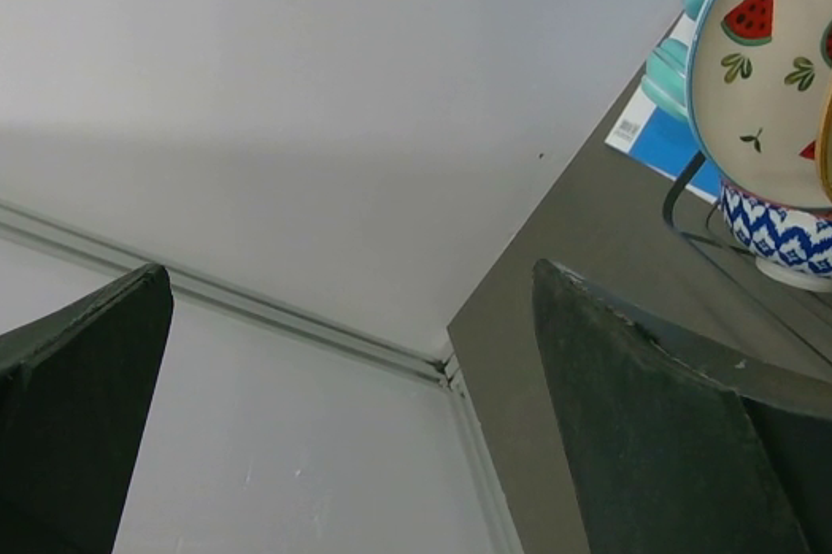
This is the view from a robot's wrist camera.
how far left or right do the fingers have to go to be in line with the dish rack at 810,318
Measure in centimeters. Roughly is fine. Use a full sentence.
The lateral offset of the dish rack at 810,318 from the gripper fingertips is 33cm right.
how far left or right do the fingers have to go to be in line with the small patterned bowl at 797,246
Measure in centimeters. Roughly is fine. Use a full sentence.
The lateral offset of the small patterned bowl at 797,246 from the gripper fingertips is 25cm right.
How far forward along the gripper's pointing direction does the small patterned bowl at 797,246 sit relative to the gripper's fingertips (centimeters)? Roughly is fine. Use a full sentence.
The approach-axis offset between the TCP and the small patterned bowl at 797,246 is 12cm.
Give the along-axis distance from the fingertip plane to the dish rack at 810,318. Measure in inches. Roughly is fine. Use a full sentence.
To be level with the dish rack at 810,318, the gripper must still advance 5in.
